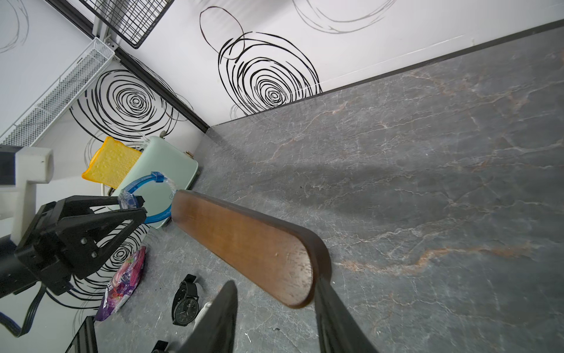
State whether the black round-faced watch at (185, 303) appears left or right of the gripper. Tell me briefly.
Pretty sure it's left.
How far should the end effector advance along its axis to be level with the black round-faced watch at (185, 303) (centimeters)? Tell me briefly.
Approx. 15 cm.
up/down in my cam frame to face the black round-faced watch at (185, 303)
Tell me briefly.
It has to go down to point at the black round-faced watch at (185, 303).
